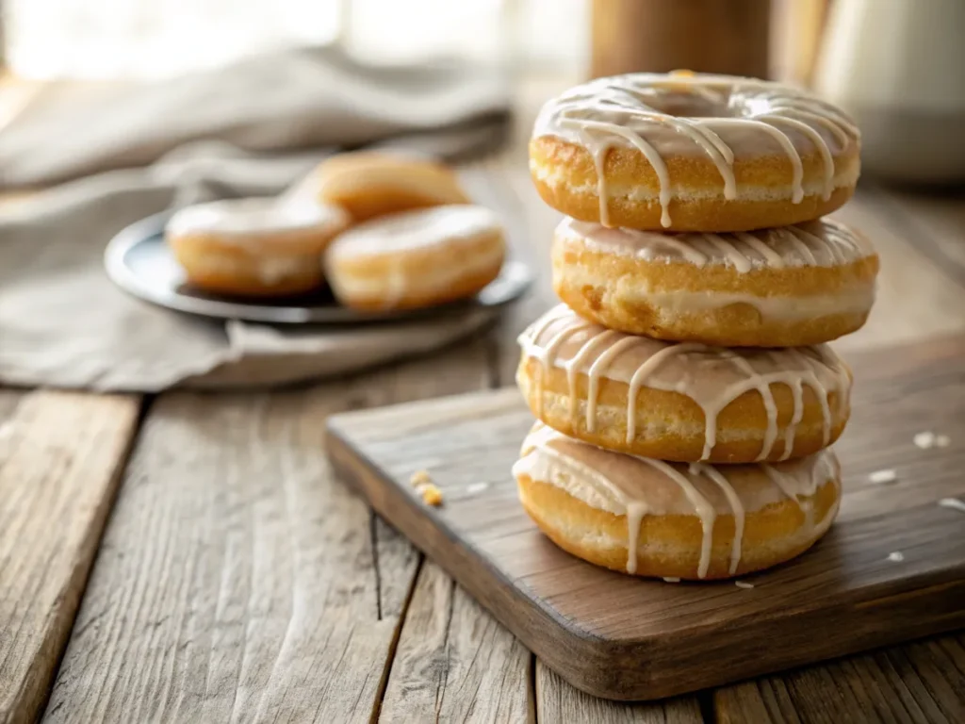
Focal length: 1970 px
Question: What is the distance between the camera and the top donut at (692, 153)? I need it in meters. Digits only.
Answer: 0.551

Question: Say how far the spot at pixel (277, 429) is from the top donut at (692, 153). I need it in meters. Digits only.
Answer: 0.247

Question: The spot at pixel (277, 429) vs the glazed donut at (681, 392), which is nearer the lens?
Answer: glazed donut at (681, 392)

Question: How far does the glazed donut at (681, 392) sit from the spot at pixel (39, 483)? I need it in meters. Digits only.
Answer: 0.242

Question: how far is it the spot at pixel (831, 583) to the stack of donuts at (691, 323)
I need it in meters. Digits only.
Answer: 0.086

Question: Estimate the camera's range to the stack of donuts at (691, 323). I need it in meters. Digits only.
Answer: 0.565

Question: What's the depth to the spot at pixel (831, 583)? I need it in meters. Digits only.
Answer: 0.574

